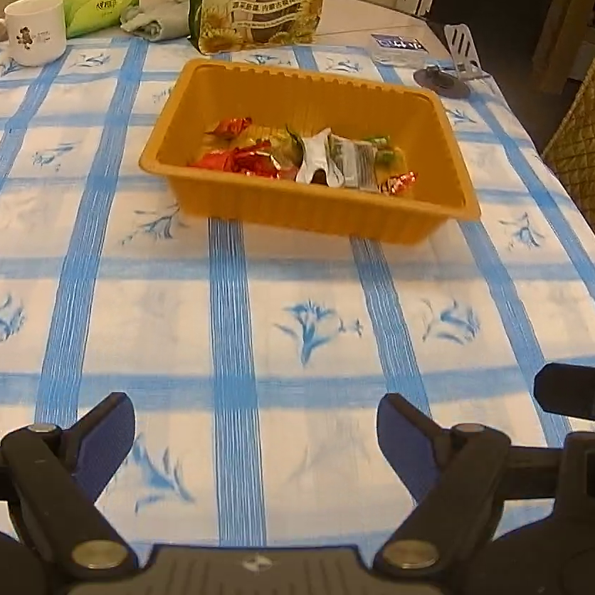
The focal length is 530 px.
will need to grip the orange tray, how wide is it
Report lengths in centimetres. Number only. 27.6
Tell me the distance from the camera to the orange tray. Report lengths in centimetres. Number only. 54.7
